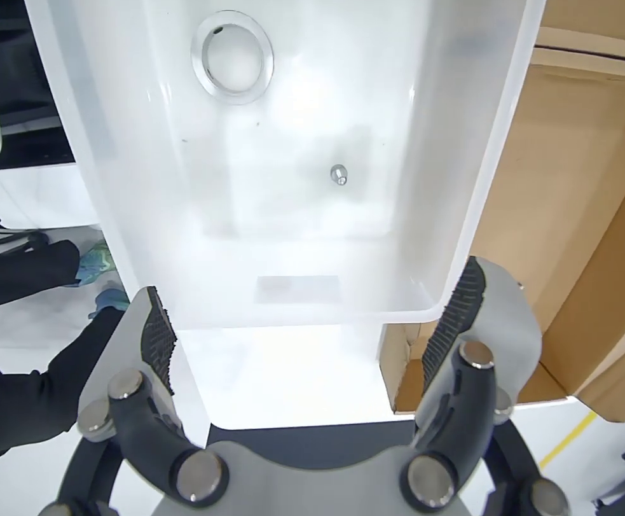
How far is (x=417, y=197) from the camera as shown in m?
0.24

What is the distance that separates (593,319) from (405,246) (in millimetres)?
234

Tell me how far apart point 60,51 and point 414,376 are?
383mm

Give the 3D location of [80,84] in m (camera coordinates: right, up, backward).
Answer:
(-0.100, 0.074, -0.130)

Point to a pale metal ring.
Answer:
(233, 57)

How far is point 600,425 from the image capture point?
1.99 metres

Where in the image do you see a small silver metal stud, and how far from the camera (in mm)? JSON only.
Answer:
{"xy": [338, 174], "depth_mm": 232}

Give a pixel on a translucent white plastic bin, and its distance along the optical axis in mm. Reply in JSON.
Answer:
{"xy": [486, 155], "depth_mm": 145}

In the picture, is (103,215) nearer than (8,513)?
Yes

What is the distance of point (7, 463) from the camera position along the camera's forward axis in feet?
6.38

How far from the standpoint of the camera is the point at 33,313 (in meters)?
1.16

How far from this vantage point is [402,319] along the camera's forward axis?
0.20m

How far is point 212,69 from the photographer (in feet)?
0.66

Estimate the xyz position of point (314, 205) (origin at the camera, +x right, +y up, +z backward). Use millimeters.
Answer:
(-2, 42, -256)

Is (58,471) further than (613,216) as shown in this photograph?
Yes

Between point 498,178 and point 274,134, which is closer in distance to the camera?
point 274,134

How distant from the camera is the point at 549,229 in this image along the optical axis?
0.28 metres

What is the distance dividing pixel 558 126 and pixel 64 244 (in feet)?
3.55

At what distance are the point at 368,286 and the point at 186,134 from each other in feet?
0.56

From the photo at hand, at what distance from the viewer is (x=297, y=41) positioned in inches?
7.65
